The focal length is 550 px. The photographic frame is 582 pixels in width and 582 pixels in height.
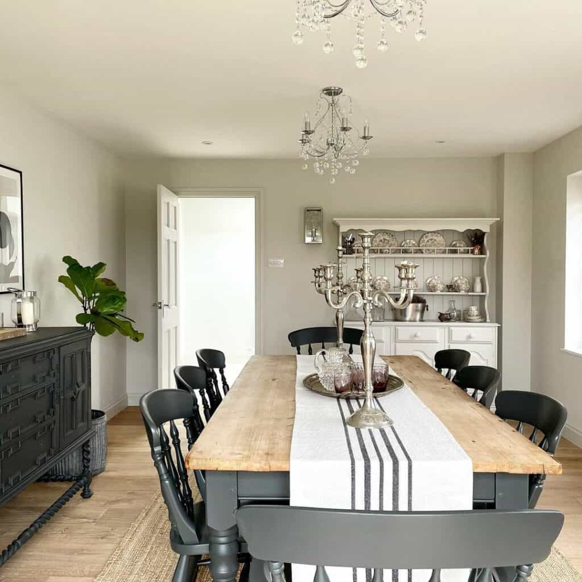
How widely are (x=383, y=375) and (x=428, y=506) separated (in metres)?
0.91

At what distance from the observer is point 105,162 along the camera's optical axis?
501 centimetres

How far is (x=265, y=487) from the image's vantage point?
163 cm

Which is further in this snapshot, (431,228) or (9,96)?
(431,228)

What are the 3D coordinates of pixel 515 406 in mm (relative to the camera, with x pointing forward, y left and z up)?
(2188, -895, -460)

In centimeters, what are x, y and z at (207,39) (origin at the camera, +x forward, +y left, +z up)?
(267, 40, 122)

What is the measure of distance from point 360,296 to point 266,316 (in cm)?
354

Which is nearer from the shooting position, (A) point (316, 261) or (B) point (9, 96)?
(B) point (9, 96)

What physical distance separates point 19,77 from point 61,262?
139 centimetres

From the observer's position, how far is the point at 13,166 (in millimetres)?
3471

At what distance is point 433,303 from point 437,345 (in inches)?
22.7

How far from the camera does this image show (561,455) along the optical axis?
4.11m

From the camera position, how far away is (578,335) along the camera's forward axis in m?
4.58

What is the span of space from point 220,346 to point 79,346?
433cm

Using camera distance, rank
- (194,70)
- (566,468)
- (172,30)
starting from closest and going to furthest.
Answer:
(172,30)
(194,70)
(566,468)

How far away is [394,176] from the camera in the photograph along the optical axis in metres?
5.44

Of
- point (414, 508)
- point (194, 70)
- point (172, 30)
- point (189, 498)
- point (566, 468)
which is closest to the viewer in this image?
point (414, 508)

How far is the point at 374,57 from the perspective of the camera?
290cm

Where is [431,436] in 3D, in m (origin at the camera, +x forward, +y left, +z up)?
(1.79, -0.46, -0.47)

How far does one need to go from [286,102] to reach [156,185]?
2265mm

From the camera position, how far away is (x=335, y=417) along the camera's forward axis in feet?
6.66

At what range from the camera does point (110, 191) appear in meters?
5.11

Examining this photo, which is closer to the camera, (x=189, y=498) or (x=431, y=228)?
(x=189, y=498)
